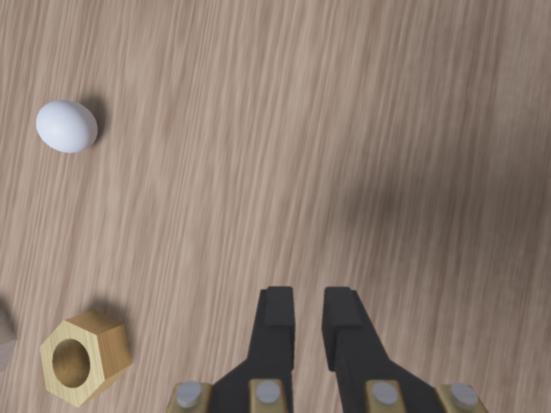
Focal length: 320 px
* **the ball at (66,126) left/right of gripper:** left
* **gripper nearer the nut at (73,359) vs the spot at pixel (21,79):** the nut at (73,359)
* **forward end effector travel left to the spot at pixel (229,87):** 10 cm
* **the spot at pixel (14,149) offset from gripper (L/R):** 18 cm left
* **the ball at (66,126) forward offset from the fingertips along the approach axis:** 9 cm
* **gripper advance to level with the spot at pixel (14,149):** 13 cm
